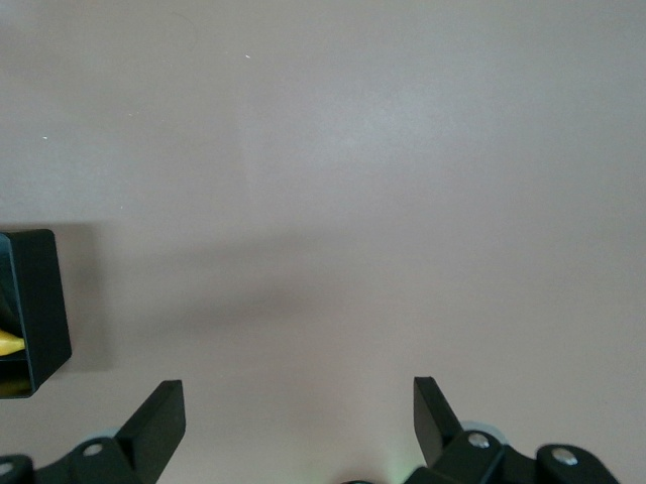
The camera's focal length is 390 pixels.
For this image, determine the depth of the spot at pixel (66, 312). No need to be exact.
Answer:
25 inches
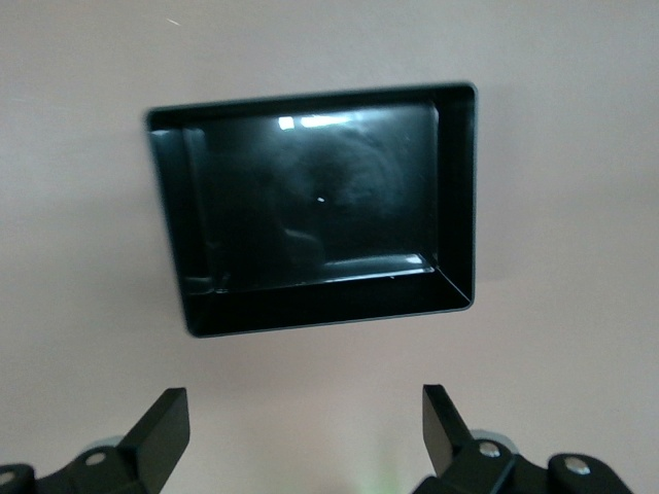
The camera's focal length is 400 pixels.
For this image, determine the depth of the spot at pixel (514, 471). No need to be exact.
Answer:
4 inches
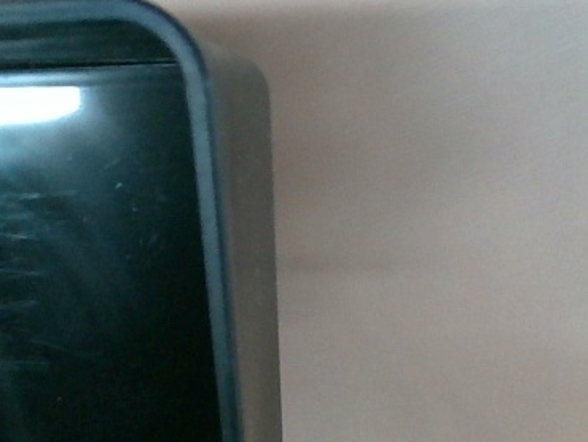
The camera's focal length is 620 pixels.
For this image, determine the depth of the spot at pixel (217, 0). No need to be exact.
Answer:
9 inches
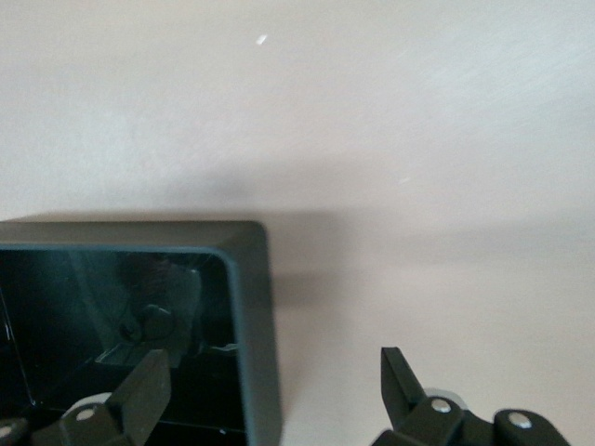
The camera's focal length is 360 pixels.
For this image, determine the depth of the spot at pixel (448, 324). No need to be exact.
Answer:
11 inches
